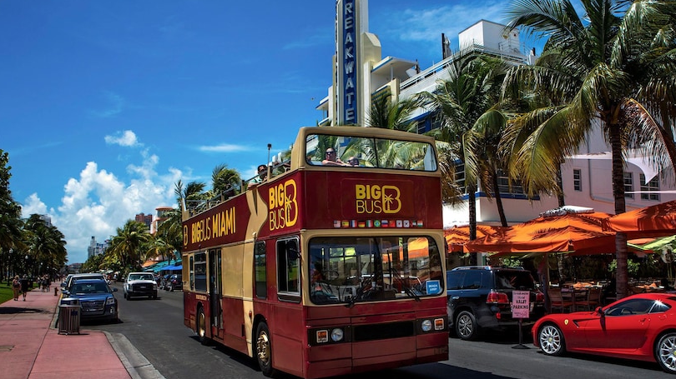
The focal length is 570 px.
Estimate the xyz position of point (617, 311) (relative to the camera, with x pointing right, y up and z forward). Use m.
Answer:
(5.05, -2.22, 10.15)

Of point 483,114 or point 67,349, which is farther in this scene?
point 483,114

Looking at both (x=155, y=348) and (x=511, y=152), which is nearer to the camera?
(x=155, y=348)

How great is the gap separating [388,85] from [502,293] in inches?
909

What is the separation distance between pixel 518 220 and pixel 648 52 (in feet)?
51.3

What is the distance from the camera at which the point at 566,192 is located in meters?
29.3

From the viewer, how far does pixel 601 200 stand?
98.9ft

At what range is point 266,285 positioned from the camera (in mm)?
9370

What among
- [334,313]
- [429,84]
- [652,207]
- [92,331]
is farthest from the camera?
[429,84]

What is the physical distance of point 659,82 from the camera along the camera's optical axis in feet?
43.3

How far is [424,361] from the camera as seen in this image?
341 inches

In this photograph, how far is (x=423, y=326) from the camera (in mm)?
8635

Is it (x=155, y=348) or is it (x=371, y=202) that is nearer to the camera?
(x=371, y=202)

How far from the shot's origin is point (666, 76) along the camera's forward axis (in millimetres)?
13249

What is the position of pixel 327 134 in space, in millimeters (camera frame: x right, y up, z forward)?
(-152, 826, 8636)

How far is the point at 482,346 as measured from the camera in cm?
1312

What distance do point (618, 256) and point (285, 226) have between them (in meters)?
9.60

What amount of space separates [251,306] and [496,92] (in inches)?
559

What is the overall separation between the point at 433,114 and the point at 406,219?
20.7 meters

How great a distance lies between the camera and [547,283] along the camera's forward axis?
54.0ft

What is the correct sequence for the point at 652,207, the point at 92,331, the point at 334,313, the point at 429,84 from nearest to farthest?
1. the point at 334,313
2. the point at 652,207
3. the point at 92,331
4. the point at 429,84

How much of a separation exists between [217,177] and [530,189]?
34466 mm

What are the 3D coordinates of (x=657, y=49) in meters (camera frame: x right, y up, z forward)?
(7.59, 3.33, 13.36)
